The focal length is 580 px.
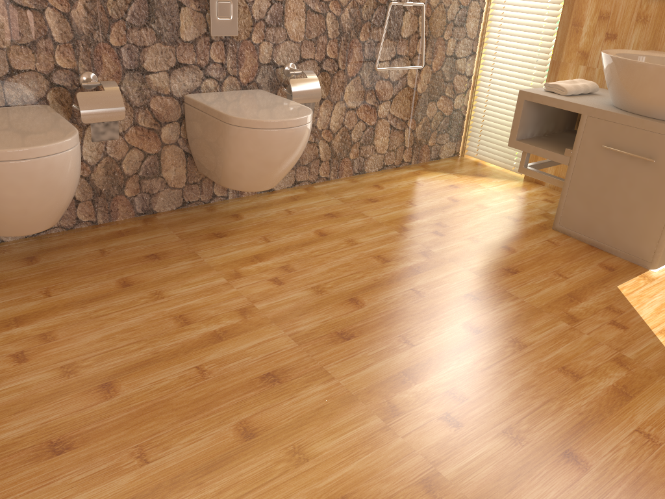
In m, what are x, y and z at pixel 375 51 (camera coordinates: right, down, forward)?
(0.21, -0.98, 2.86)

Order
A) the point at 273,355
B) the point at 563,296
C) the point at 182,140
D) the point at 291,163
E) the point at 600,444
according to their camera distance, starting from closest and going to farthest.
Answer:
the point at 600,444 < the point at 273,355 < the point at 563,296 < the point at 291,163 < the point at 182,140

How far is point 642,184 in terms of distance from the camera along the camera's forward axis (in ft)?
7.52

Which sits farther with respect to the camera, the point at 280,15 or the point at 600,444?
the point at 280,15

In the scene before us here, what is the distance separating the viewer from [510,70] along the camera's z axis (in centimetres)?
321

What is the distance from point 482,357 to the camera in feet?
5.68

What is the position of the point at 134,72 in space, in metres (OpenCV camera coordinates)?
(-0.76, -0.67, 2.19)

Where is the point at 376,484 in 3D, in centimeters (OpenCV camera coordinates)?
(10, 52, 128)

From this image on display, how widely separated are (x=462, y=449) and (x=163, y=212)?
1.66 meters

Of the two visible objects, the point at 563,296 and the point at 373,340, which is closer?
the point at 373,340

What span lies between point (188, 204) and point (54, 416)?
1.31 m

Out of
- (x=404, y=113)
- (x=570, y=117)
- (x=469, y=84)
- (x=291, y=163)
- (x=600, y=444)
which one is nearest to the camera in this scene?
(x=600, y=444)

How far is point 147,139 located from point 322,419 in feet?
4.70

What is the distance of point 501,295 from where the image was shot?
2072 mm

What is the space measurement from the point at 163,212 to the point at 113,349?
97cm

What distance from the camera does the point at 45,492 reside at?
1.20 metres

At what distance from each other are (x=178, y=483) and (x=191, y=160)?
5.09ft

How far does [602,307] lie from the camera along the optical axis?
2.05 metres

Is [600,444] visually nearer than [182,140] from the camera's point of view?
Yes

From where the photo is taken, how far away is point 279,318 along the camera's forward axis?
6.06ft

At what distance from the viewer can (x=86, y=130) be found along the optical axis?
85.5 inches

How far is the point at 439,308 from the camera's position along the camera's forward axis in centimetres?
197

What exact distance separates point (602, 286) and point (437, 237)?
675mm
